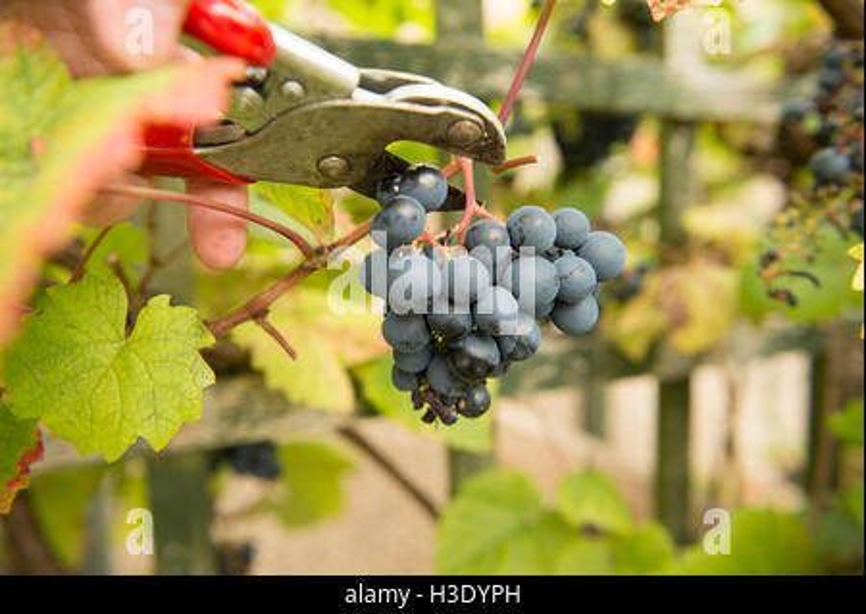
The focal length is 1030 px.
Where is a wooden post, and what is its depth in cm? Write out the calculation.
Position in the image: (674, 239)
Opposite edges: (674, 539), (678, 16)
Size in the image = sqrt((678 - 674)^2 + (539 - 16)^2) = 523 px
Real size: about 34.7 cm
Depth = focal length * real size / size in the image = 1030 * 34.7 / 523 = 68.3 cm
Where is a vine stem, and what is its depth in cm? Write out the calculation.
Position in the image: (210, 206)
Opposite edges: (101, 187), (312, 247)
Size in the image = sqrt((312 - 101)^2 + (247 - 187)^2) = 219 px
Real size: about 6.8 cm
Depth = focal length * real size / size in the image = 1030 * 6.8 / 219 = 32.0 cm
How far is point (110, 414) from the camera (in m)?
0.303
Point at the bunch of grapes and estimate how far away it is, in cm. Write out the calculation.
Position in the image: (478, 291)
Opposite edges: (383, 322), (624, 247)
Size in the image = sqrt((624 - 383)^2 + (322 - 247)^2) = 252 px
Real size: about 6.9 cm
Depth = focal length * real size / size in the image = 1030 * 6.9 / 252 = 28.2 cm
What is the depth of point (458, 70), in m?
0.519
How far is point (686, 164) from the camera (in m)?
0.671
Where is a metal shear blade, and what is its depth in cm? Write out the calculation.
Position in the image: (343, 124)
Opposite edges: (197, 135), (497, 120)
Size in the image = sqrt((497 - 197)^2 + (135 - 120)^2) = 300 px
Real size: about 8.2 cm
Depth = focal length * real size / size in the image = 1030 * 8.2 / 300 = 28.2 cm
